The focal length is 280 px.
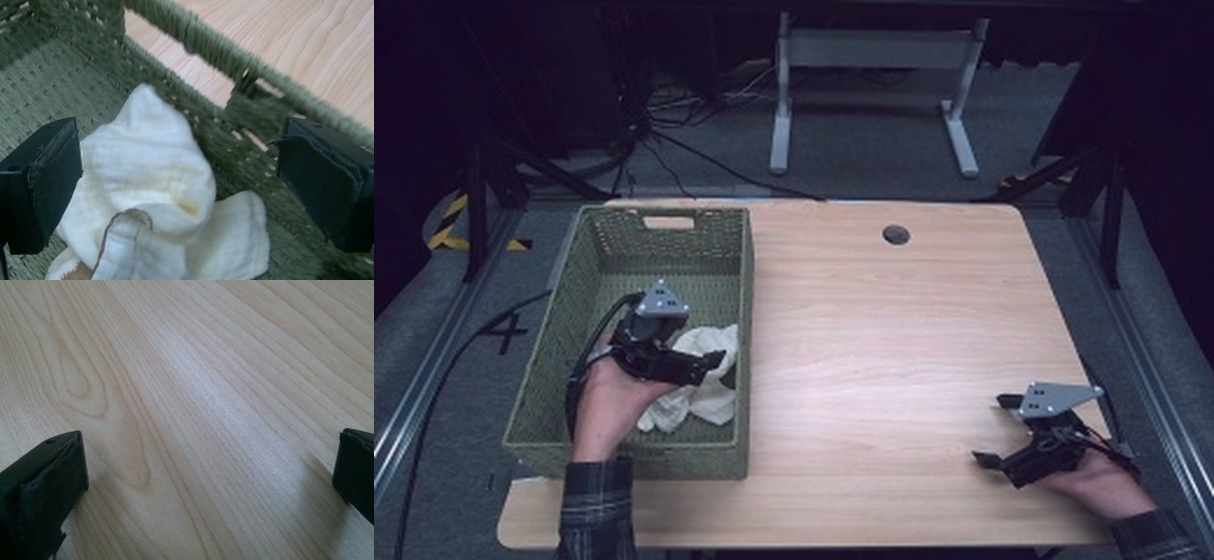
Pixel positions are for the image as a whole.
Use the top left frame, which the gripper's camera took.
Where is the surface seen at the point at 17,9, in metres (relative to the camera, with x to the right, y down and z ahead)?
(-0.163, -0.126, 0.246)

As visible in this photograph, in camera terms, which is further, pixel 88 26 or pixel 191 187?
pixel 88 26

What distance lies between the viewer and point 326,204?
82mm

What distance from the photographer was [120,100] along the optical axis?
9.12 inches

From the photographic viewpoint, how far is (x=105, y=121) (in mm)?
220

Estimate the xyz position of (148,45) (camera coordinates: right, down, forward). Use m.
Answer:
(-0.039, -0.095, 0.271)

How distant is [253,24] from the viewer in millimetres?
298

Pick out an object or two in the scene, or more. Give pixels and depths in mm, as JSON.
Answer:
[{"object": "crumpled cream cloth", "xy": [157, 195], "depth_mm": 168}]

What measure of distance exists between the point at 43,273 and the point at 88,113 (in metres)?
0.12

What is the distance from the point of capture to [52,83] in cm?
23.1

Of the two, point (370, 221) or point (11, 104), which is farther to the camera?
point (11, 104)

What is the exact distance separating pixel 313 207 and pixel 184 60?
0.685 feet

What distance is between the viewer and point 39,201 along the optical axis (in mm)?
68

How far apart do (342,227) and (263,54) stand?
232mm

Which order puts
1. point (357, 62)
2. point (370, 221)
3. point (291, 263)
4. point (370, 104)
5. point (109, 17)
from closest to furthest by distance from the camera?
point (370, 221) → point (109, 17) → point (291, 263) → point (370, 104) → point (357, 62)

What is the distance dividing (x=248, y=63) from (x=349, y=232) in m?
0.07

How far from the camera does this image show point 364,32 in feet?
1.01

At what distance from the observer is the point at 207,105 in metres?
0.17
